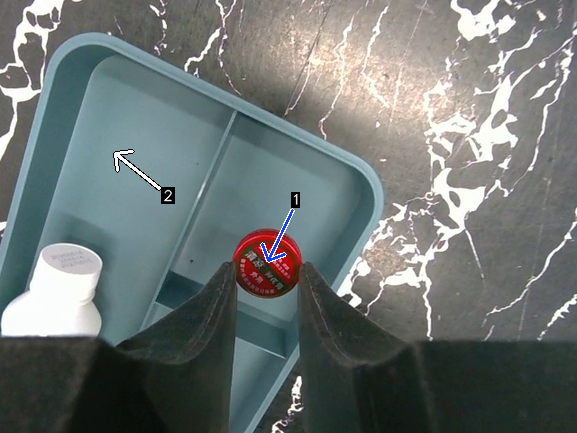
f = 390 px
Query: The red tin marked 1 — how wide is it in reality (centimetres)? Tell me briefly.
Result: 2.5 cm, roughly.
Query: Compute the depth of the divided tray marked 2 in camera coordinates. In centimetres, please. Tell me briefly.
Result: Somewhere near 19.9 cm.
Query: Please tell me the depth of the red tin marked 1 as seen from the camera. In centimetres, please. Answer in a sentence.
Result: It's roughly 14.3 cm from the lens.
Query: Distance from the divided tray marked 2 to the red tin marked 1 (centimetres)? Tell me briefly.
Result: Best guess: 10.8 cm.
